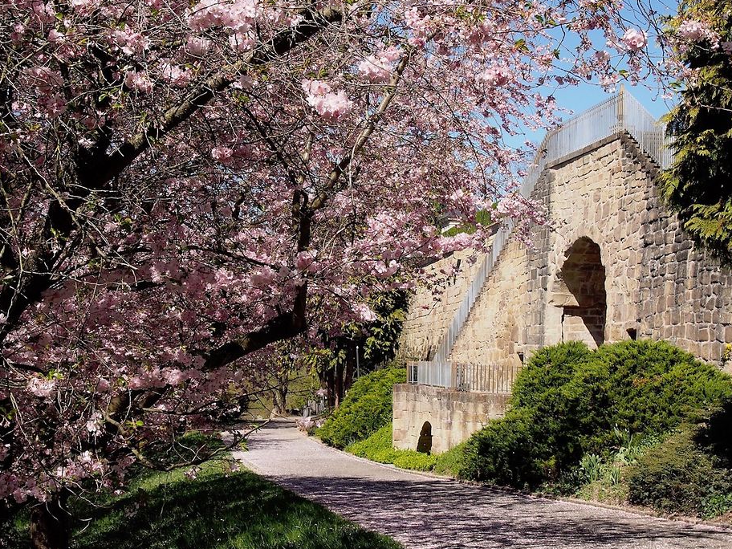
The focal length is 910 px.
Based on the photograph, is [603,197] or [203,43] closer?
[203,43]

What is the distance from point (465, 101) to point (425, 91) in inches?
13.8

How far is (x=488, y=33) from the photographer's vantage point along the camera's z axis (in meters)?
4.93

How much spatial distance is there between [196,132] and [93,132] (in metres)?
1.30

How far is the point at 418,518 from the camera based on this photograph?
10.9 metres

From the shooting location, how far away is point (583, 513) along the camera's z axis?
1075 centimetres

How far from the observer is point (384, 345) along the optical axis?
25.6 metres

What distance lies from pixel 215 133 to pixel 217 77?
4.73ft

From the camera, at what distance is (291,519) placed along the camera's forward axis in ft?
34.6

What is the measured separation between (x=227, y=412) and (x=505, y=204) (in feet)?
11.1

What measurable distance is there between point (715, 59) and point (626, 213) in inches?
252

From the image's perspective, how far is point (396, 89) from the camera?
18.8 ft

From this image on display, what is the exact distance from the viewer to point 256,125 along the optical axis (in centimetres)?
546

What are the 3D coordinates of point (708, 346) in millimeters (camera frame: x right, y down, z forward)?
(4583, 962, 12166)

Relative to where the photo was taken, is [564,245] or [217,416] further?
[564,245]

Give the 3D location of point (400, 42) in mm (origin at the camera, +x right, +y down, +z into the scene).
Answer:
(196, -1298, 5097)

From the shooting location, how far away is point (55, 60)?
4795mm

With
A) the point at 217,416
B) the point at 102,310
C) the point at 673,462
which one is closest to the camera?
the point at 102,310

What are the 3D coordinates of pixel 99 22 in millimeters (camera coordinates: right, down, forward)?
(-1350, -1277, 4609)

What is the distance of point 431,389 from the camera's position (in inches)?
739

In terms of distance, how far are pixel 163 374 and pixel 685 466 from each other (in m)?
6.47

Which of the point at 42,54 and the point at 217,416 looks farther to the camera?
the point at 217,416

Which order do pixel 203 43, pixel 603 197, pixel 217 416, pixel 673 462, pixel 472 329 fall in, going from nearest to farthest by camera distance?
pixel 203 43
pixel 217 416
pixel 673 462
pixel 603 197
pixel 472 329
